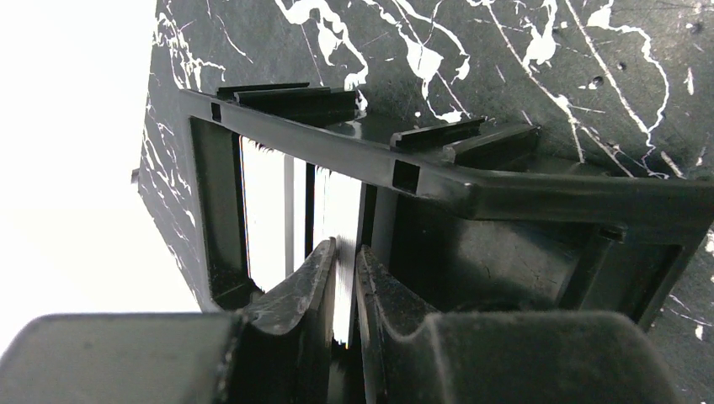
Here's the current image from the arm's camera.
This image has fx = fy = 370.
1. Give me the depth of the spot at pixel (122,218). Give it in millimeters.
507 mm
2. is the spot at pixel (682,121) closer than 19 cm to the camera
yes
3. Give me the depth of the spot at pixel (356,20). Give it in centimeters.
17.9 cm
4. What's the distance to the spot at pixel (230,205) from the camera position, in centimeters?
18.7 cm
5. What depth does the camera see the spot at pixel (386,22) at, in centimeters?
16.7 cm
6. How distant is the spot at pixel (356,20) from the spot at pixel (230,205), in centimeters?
11.2 cm
